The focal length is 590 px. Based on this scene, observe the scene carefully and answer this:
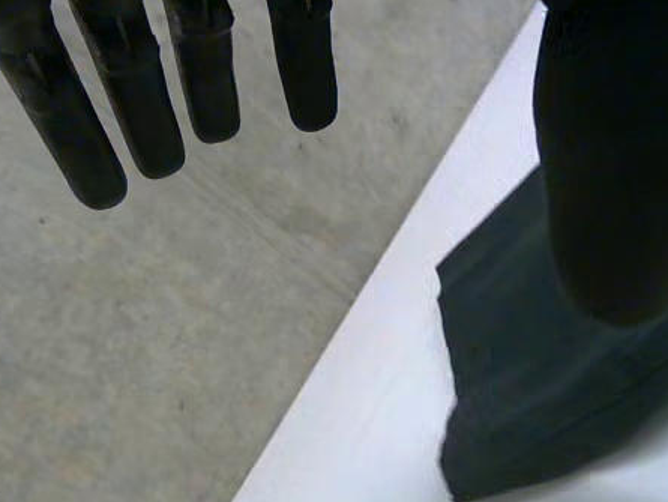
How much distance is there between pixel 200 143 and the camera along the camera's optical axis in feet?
2.064

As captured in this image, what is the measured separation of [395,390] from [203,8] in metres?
0.385

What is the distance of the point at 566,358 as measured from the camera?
329 mm

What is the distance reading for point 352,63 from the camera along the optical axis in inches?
28.36

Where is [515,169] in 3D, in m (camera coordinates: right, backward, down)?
(0.168, -0.560, -0.075)

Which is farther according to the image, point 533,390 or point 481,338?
point 481,338

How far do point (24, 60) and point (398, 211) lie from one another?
62.7cm

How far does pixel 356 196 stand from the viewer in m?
0.703

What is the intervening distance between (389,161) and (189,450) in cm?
40.4

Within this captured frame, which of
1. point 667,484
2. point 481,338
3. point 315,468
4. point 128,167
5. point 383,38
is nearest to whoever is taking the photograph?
point 667,484

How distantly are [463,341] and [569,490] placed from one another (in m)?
0.157

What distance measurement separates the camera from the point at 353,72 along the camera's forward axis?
72.0 cm

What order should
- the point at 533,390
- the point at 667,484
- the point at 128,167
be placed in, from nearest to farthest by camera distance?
1. the point at 667,484
2. the point at 533,390
3. the point at 128,167

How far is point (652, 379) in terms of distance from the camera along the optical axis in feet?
0.931

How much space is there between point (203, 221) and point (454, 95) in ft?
1.227

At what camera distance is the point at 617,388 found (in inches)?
11.53

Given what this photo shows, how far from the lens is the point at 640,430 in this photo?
27.9 cm

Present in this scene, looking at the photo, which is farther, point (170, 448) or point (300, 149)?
point (300, 149)

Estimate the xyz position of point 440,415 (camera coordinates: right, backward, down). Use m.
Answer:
(0.073, -0.404, 0.113)

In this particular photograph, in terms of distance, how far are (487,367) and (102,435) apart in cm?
37.9

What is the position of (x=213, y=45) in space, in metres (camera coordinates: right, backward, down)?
(-0.029, -0.145, -0.050)

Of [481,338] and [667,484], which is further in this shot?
[481,338]

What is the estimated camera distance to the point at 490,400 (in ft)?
1.190
